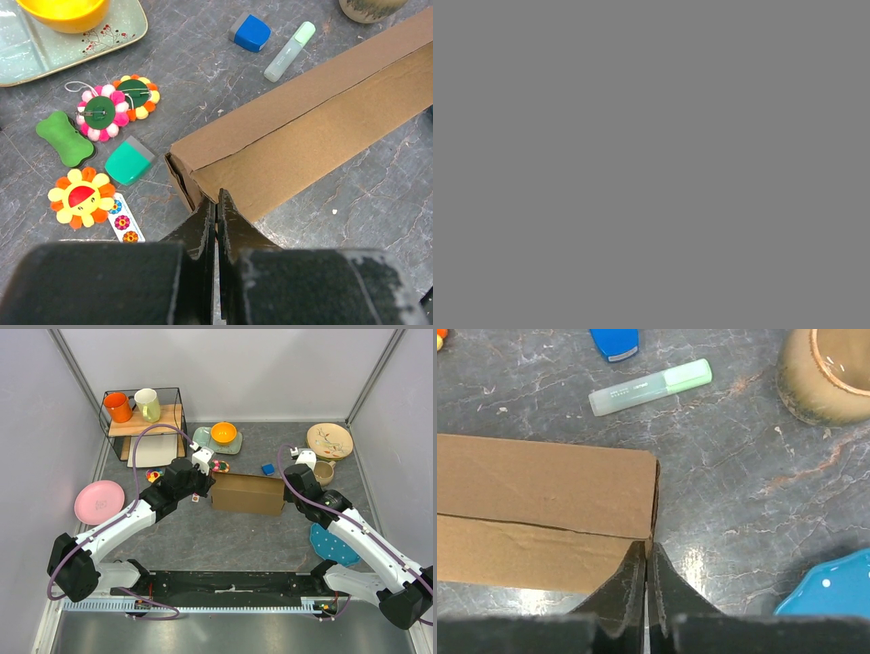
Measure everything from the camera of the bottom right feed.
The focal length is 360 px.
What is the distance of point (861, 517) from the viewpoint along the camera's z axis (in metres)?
0.34

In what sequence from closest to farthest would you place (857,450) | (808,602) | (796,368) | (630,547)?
1. (630,547)
2. (796,368)
3. (808,602)
4. (857,450)

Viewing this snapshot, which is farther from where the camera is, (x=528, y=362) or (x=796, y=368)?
(x=528, y=362)

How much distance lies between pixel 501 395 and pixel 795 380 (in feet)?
0.88

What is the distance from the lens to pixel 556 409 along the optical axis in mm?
348

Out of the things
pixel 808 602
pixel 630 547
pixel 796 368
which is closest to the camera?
pixel 630 547

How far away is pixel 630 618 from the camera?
0.246 ft

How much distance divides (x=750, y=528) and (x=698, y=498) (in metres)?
0.06

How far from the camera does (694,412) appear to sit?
0.35 metres

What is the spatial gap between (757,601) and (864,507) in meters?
0.14

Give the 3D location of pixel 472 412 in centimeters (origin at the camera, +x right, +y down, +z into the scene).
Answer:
(-17.6, -7.6, 34.8)

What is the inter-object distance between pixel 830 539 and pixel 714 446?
5.53 inches

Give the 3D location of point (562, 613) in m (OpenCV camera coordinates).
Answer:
(-0.084, 0.113, 0.328)

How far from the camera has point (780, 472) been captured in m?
0.34

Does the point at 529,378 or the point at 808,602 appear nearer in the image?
the point at 808,602

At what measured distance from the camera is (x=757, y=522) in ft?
1.11

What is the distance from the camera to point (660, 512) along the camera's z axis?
1.110ft

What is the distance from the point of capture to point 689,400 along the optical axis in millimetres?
349

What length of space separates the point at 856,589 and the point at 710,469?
6.74 inches

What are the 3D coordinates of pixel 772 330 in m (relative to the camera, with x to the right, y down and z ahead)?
(0.118, -0.159, 0.356)

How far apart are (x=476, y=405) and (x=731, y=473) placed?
0.26 meters

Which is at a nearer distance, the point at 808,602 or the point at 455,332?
the point at 808,602

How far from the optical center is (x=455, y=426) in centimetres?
34.7
